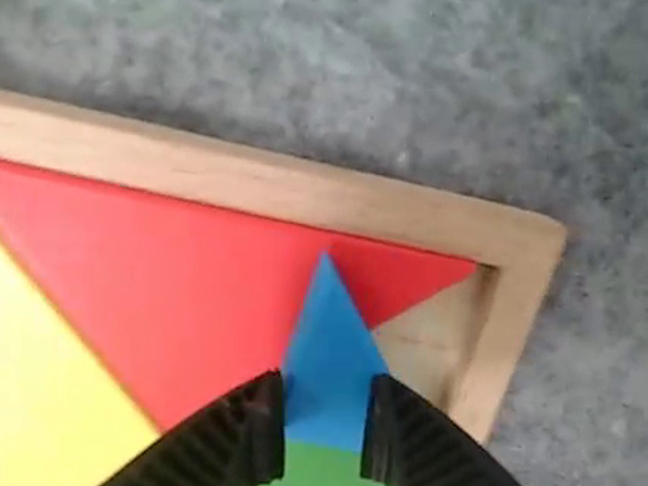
### What depth does the camera see point x=36, y=373 at? Answer in metres.
0.139

### Depth reading at point x=146, y=460? Answer in metres.
0.099

### Tell me how far into the scene point x=166, y=138 sits, measured from the camera. Answer in metres.
0.124

### What distance separates point x=57, y=365 from the camera? Answer in metres.
0.138

### Estimate the camera's range to point x=184, y=261. Answer in metres.
0.131

